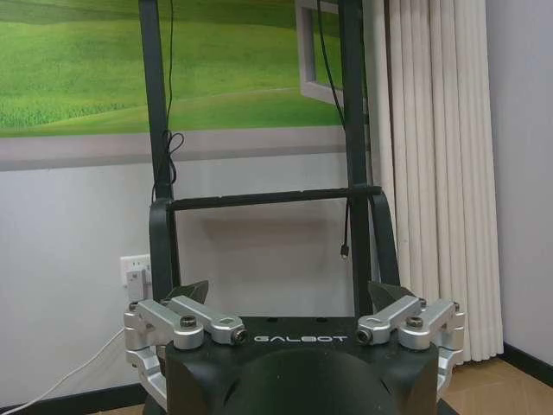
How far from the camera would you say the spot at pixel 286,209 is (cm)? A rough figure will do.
about 104 cm
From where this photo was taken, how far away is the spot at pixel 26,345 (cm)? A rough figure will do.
about 91 cm
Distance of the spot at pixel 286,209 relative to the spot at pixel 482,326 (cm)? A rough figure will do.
about 70 cm
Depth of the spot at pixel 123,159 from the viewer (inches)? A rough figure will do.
about 37 in
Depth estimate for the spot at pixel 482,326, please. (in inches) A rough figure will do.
about 40 in
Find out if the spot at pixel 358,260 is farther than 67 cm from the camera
yep
